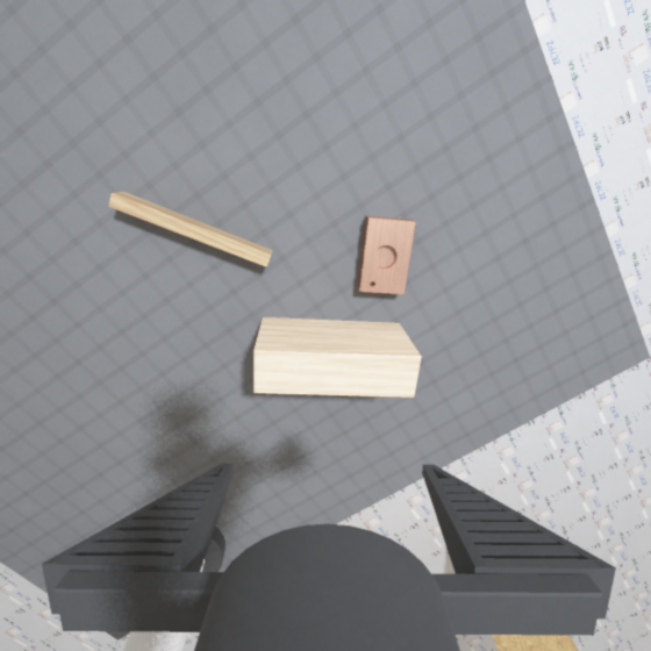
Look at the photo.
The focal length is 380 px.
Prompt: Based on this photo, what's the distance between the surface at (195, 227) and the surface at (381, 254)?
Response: 0.150 m

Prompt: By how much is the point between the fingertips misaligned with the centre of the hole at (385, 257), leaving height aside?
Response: 0.074 m

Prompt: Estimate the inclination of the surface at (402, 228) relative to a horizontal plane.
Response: 0 deg

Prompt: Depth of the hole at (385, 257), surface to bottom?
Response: 0.005 m

